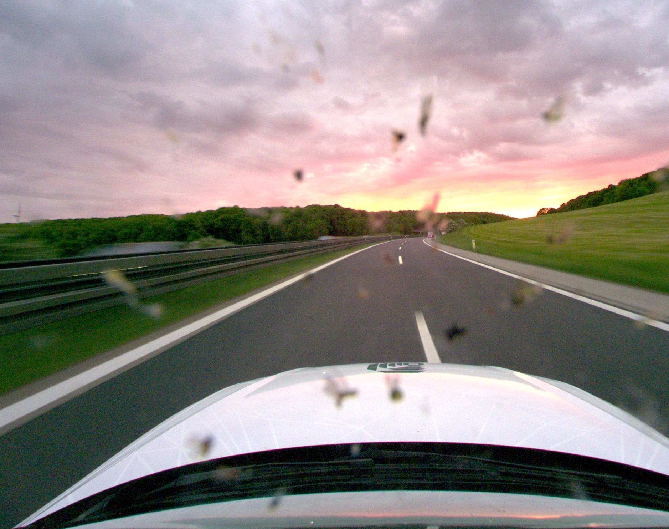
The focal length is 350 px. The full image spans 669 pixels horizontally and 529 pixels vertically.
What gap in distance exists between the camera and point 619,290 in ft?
25.4

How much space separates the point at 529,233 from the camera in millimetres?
47245

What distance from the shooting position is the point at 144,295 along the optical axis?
21.8 ft

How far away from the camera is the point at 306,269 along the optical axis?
52.0 ft

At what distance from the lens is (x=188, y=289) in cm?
923

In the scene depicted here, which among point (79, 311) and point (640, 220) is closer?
point (79, 311)

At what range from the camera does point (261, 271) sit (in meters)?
13.1

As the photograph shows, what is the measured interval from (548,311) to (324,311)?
4341 millimetres

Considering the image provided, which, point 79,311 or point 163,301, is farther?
point 163,301

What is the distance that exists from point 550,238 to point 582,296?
3390 centimetres

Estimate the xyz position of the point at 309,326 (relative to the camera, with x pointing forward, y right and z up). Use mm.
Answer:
(6074, -356, -1009)

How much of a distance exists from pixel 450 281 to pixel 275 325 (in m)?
6.44

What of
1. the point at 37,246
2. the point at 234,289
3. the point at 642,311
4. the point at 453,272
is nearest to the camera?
the point at 642,311

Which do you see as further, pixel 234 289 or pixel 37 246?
pixel 37 246

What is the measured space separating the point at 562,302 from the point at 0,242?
2948 cm

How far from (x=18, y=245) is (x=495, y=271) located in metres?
26.6

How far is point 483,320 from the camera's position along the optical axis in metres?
5.80

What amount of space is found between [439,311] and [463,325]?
1.08m

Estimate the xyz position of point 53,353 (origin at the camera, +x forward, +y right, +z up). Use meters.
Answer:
(5.04, -3.39, -1.05)

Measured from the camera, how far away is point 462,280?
10.7 metres

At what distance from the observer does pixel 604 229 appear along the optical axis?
3635 cm

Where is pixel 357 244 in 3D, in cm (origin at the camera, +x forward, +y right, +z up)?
(3857, 280, 226)

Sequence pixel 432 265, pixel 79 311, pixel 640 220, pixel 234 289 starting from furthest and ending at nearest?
1. pixel 640 220
2. pixel 432 265
3. pixel 234 289
4. pixel 79 311
